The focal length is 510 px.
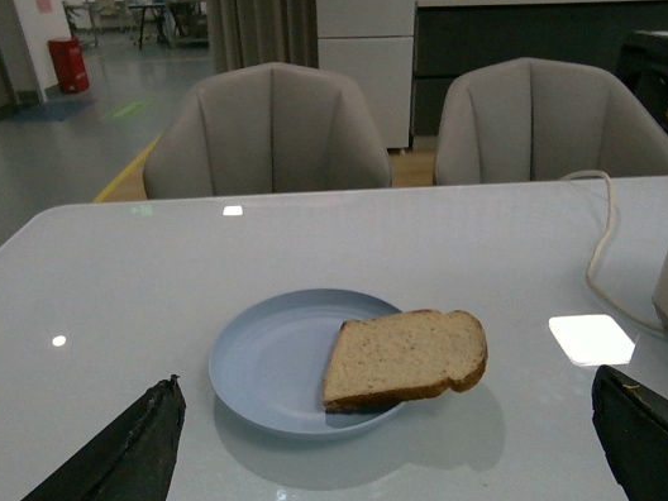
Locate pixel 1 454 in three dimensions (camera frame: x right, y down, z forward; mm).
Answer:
(-270, 166, 399)

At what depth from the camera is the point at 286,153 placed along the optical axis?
1022 millimetres

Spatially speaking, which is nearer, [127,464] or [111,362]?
[127,464]

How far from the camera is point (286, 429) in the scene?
1.261 ft

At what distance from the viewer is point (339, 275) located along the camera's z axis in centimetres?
62.8

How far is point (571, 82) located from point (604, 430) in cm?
108.7

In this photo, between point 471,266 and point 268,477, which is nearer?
point 268,477

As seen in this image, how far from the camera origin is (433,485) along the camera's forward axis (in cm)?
36.1

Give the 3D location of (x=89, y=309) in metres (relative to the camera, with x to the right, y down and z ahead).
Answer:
(-0.285, 0.069, 0.581)

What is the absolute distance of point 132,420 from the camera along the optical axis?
8.2cm

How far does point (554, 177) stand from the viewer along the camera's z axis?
104.3 centimetres

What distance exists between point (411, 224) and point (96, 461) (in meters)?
0.695

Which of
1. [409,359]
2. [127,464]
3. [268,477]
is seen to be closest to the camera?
[127,464]

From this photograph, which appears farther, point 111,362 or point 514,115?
point 514,115

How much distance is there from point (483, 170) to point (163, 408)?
99.6cm

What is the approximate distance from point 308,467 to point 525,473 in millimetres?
162

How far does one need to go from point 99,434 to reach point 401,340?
0.387 meters

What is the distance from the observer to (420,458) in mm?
381

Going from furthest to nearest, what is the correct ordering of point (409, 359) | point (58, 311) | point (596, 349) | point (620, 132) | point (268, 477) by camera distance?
1. point (620, 132)
2. point (58, 311)
3. point (596, 349)
4. point (409, 359)
5. point (268, 477)

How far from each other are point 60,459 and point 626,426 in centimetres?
9.3

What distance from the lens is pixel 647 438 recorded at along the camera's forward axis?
3.32 inches

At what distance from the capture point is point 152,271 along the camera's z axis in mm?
654

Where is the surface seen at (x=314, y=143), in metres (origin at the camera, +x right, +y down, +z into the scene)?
(-0.039, -0.210, 1.003)
